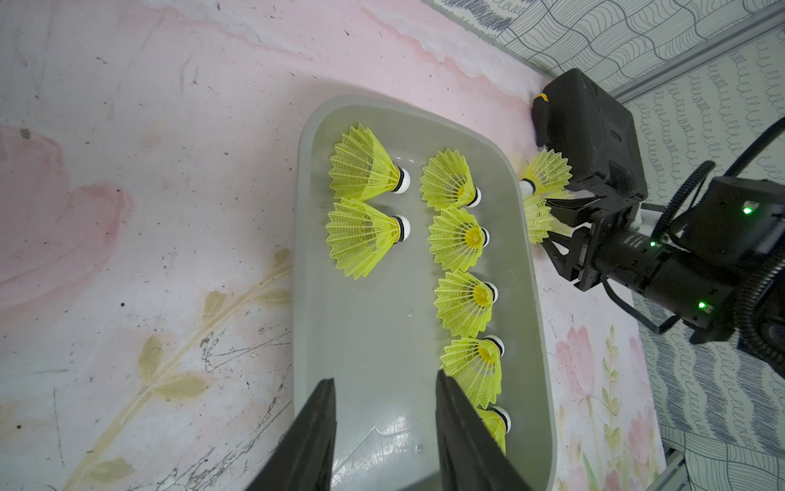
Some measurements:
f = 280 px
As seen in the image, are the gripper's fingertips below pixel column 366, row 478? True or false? False.
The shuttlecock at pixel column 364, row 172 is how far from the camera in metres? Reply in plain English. Approximately 0.232 m.
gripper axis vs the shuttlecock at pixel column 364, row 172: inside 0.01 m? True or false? false
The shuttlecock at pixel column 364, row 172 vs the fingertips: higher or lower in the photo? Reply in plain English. The shuttlecock at pixel column 364, row 172 is higher in the photo.
